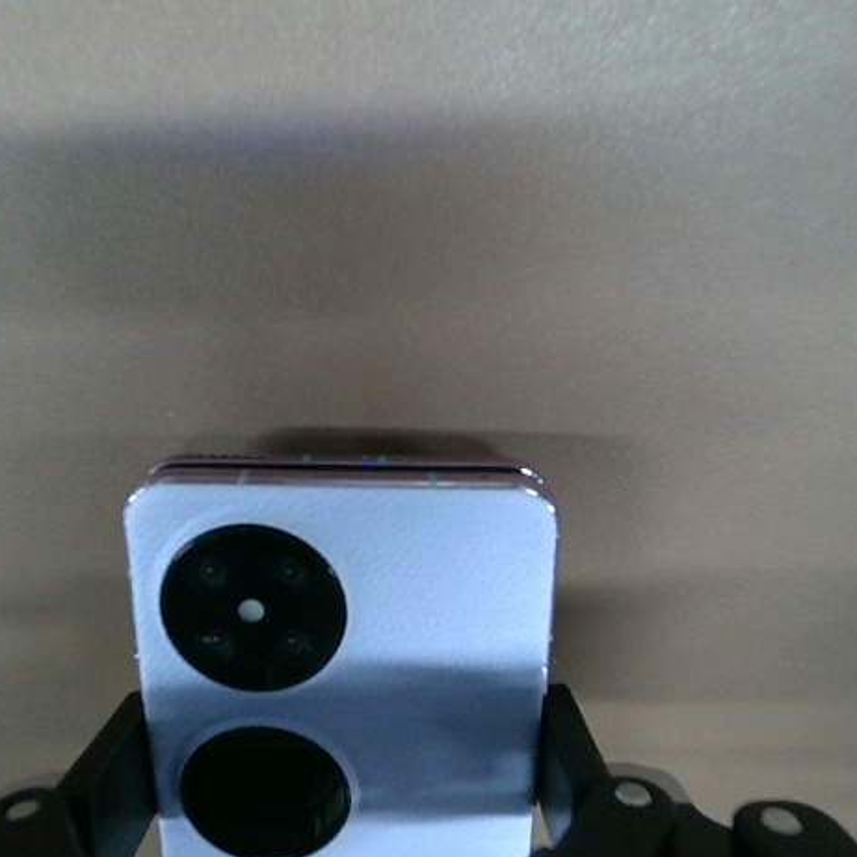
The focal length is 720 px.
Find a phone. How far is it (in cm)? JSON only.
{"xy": [344, 614], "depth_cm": 12.0}
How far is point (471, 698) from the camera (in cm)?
12.6
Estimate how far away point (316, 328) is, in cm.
13.4
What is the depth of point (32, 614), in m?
0.166
